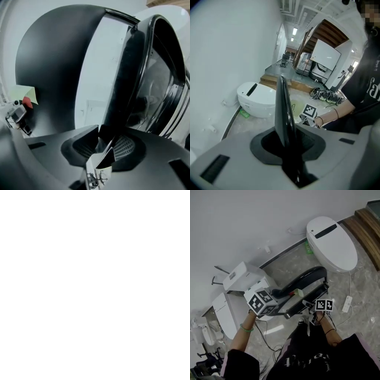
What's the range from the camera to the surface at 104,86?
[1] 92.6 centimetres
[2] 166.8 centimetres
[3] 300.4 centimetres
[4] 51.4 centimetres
[1] 92.6 centimetres
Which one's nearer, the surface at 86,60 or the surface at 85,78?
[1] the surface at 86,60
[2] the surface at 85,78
[1] the surface at 86,60
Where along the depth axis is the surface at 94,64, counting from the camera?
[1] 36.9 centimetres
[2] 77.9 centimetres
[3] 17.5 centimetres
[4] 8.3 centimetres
[2] 77.9 centimetres
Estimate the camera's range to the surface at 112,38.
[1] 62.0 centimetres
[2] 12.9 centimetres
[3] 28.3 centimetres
[1] 62.0 centimetres
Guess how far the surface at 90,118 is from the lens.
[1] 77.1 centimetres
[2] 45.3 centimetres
[1] 77.1 centimetres
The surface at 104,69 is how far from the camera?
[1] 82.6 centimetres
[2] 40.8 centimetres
[1] 82.6 centimetres
